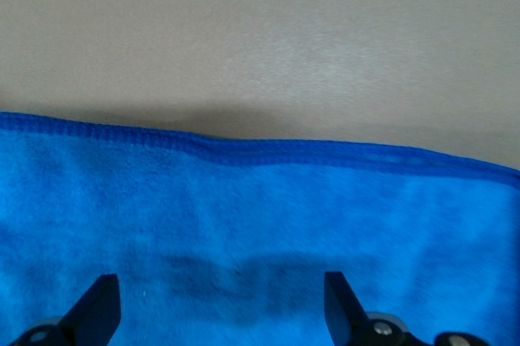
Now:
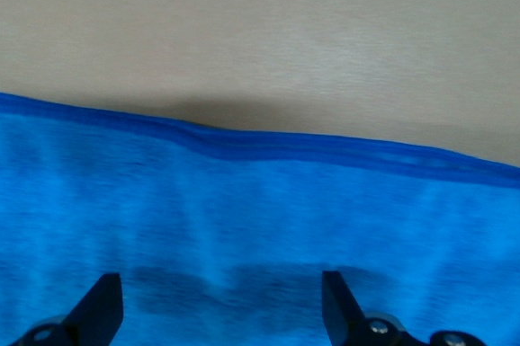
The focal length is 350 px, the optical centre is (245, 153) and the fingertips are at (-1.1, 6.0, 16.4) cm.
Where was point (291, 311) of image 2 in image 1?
[295, 298]
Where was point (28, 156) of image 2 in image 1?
[52, 170]
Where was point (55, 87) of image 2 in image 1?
[73, 107]
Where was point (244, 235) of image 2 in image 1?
[250, 232]
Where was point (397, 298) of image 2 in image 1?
[387, 281]
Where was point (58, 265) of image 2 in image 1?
[83, 268]
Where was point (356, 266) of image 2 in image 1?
[350, 254]
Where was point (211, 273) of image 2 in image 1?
[222, 268]
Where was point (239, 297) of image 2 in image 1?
[248, 288]
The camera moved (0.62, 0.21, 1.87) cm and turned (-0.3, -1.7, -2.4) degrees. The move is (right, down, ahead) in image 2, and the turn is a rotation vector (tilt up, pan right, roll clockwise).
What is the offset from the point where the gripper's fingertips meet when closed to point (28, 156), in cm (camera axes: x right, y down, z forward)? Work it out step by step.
Match in image 1: (52, 170)
Lens distortion: small
Without the rotation = (52, 170) rotated by (0.3, 1.7, 2.4) degrees = (65, 160)
Shift in x = 65 - 28 = 37 px
Pixels from centre = 65 - 245 = -180 px
Depth = (focal length · move right - pixels from centre · move ahead) / shift = (350 · 0.62 - (-180) · 1.87) / 37 = (217 - (-336.6)) / 37 = 553.6 / 37 = 15.0 cm
Right of the camera = (x - centre x) · depth / focal length = (28 - 245) · 15.0 / 350 = -9.3 cm
Down from the camera = (y - centre y) · depth / focal length = (156 - 153) · 15.0 / 350 = 0.1 cm
From the fingertips = (right, down, depth) - fingertips = (-9.3, 0.1, 15.0) - (-1.1, 6.0, 16.4) = (-8.2, -5.9, -1.4) cm
Would the fingertips close on that exact spot? no
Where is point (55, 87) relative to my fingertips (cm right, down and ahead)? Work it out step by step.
Match in image 1: (73, 107)
Lens distortion: small
Without the rotation = (73, 107) rotated by (0.3, 1.7, 2.4) degrees = (88, 99)
Shift in x = 88 - 55 = 33 px
Pixels from centre = 88 - 245 = -157 px
Depth = (focal length · move right - pixels from centre · move ahead) / shift = (350 · 0.62 - (-157) · 1.87) / 33 = (217 - (-293.59)) / 33 = 510.59 / 33 = 15.5 cm
Right of the camera = (x - centre x) · depth / focal length = (55 - 245) · 15.5 / 350 = -8.4 cm
Down from the camera = (y - centre y) · depth / focal length = (87 - 153) · 15.5 / 350 = -2.9 cm
From the fingertips = (right, down, depth) - fingertips = (-8.4, -2.9, 15.5) - (-1.1, 6.0, 16.4) = (-7.3, -8.9, -0.9) cm
Would the fingertips close on that exact spot? no
